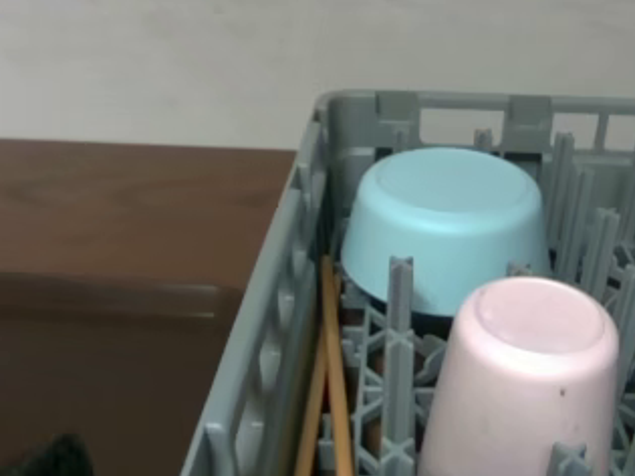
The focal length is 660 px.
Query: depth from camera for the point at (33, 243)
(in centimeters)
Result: Looks like 49 cm.
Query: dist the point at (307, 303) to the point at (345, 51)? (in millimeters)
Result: Around 327 mm, point to point.
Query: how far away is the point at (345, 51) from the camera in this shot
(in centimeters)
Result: 58 cm, roughly.
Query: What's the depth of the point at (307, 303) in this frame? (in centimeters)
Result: Maybe 32 cm.
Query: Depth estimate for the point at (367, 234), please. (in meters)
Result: 0.33 m or so.
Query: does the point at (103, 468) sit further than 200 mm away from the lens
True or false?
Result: true
